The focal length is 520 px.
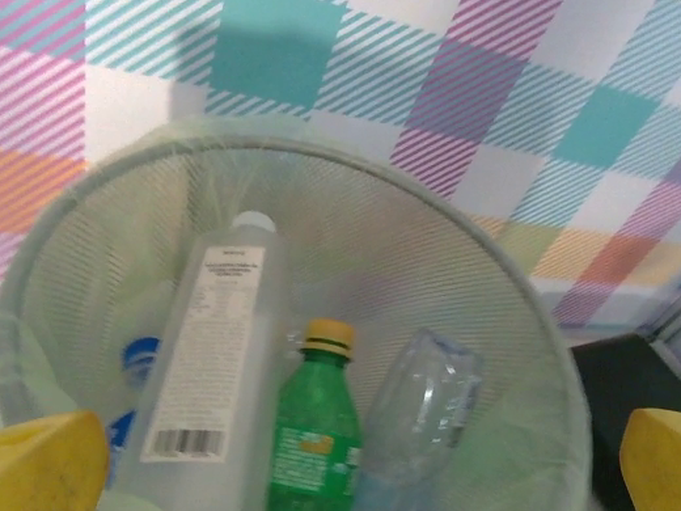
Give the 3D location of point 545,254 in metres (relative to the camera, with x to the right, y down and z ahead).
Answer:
(0.264, -0.001, 0.652)

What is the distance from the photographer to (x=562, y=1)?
412 millimetres

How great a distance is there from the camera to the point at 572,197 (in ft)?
1.92

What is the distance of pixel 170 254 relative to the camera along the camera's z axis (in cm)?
33.4

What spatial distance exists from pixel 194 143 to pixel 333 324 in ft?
0.43

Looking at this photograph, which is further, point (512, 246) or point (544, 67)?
point (512, 246)

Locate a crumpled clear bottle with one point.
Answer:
(426, 401)

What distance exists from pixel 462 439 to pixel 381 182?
17.0 cm

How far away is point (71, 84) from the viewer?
1.269ft

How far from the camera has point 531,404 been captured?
0.27 metres

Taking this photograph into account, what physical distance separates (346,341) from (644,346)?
54.0 centimetres

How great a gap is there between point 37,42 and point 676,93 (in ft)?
1.89

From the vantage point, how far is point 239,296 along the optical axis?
0.882 feet

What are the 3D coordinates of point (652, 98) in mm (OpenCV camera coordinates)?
(318, -159, 504)

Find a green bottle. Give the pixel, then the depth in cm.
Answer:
(314, 440), 26.7 cm

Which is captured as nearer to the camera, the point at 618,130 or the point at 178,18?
the point at 178,18

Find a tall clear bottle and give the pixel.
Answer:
(216, 375)

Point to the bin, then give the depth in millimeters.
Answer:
(524, 362), 286 millimeters

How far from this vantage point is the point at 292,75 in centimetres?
41.5

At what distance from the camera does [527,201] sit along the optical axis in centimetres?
57.4

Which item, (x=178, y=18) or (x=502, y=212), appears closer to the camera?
(x=178, y=18)
